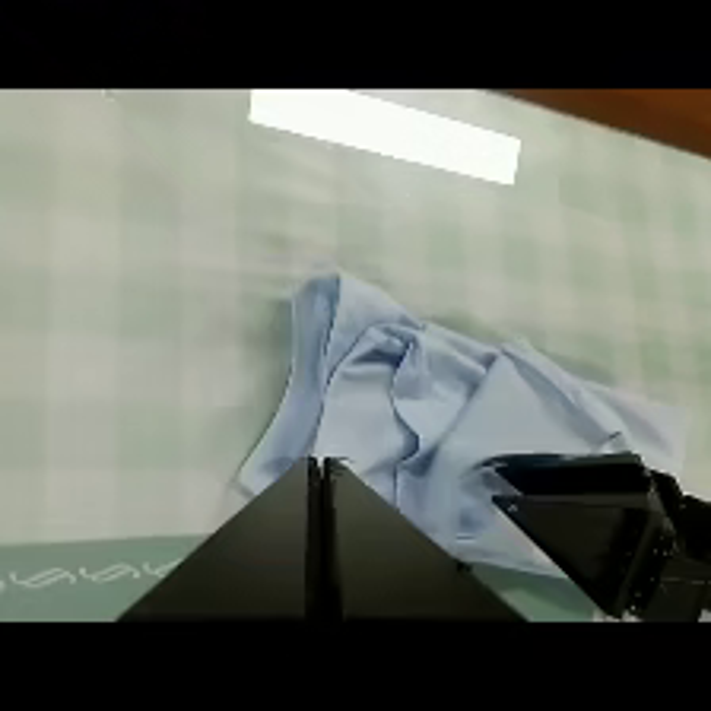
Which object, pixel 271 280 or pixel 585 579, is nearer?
pixel 585 579

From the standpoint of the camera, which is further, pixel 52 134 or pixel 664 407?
pixel 664 407

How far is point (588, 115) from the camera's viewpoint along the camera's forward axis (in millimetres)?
717

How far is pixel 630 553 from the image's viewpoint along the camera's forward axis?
35.9cm

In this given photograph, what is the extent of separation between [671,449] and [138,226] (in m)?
0.49

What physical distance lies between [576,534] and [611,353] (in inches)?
13.15

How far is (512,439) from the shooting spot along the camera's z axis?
22.88 inches

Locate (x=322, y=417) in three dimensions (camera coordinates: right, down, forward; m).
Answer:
(-0.006, 0.032, 0.496)

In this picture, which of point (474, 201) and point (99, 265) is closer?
point (99, 265)

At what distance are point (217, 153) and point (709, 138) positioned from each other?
575 millimetres

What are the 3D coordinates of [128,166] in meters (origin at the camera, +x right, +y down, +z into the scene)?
(-0.126, -0.125, 0.473)

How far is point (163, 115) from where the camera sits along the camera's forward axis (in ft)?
1.62

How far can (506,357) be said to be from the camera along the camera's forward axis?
23.48 inches

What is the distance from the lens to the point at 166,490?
1.438ft

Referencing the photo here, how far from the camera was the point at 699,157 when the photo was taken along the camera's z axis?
2.617 ft

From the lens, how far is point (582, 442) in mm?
619

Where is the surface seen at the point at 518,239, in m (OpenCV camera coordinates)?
(0.156, -0.107, 0.634)

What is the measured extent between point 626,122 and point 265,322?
466 millimetres

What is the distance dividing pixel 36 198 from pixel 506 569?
0.40 meters

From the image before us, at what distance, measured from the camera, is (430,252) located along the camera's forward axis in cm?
58.1

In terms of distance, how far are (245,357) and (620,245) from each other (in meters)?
0.40
